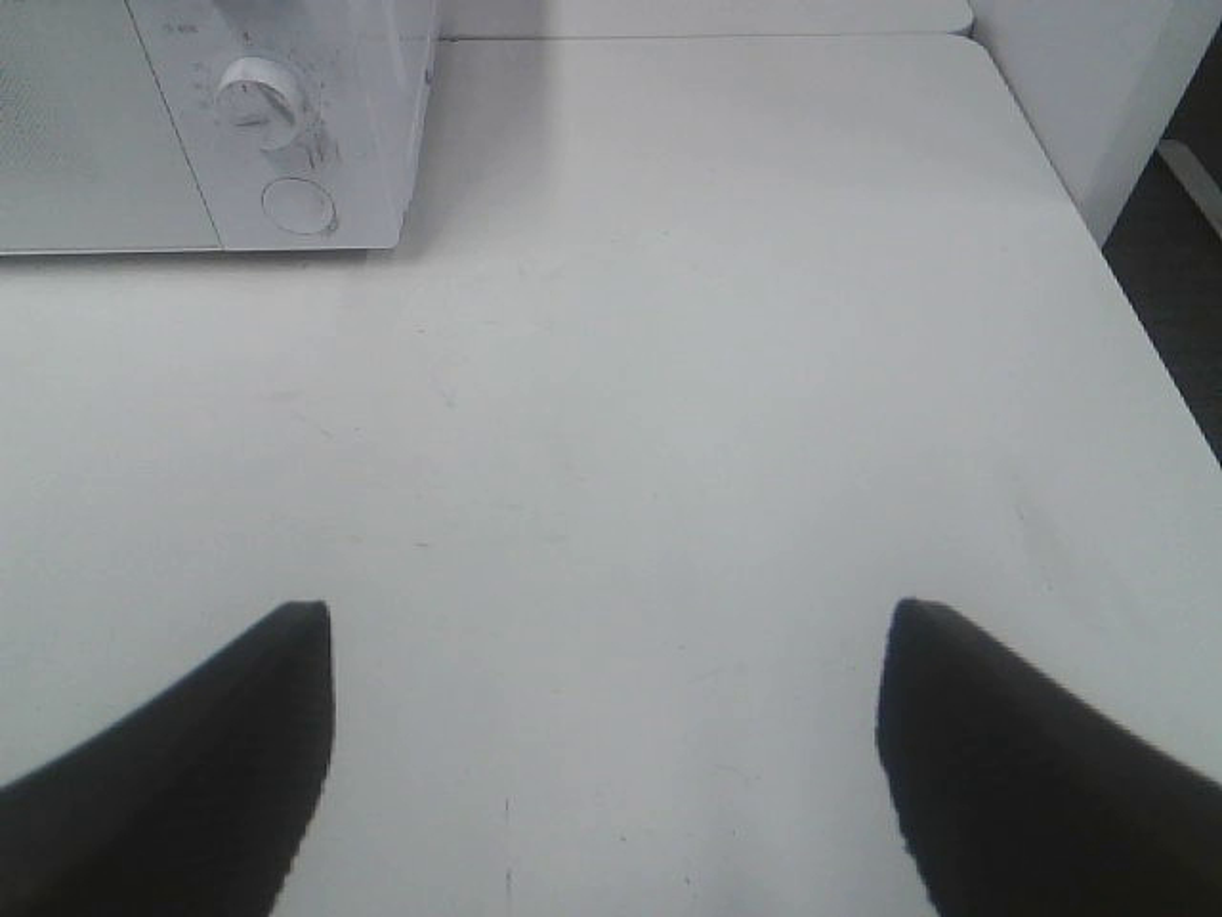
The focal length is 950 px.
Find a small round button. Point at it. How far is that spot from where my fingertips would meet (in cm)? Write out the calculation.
Where the fingertips would meet: at (612, 669), depth ≈ 12.0 cm
Small round button: at (298, 205), depth ≈ 48.9 cm
Ahead = object depth - fingertip depth = 48.9 - 12.0 = 36.9 cm
Right of the fingertips ≈ -15.9 cm
Down from the fingertips ≈ -14.2 cm
Total distance = √(ahead² + right² + down²) = √(36.9² + (-15.9)² + (-14.2)²) = 42.6 cm
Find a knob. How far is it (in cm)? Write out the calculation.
Location: (260, 94)
Edges: (236, 128), (292, 71)
Size in the image = √((292 - 236)² + (128 - 71)²) = 80 px
Actual size ≈ 3.6 cm
Depth = focal length · actual size / size in the image = 950 · 3.6 / 80 = 42.8 cm
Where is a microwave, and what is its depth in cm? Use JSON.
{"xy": [172, 125], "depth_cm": 45.1}
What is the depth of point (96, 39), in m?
0.42
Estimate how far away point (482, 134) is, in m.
0.61
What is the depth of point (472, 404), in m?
0.46
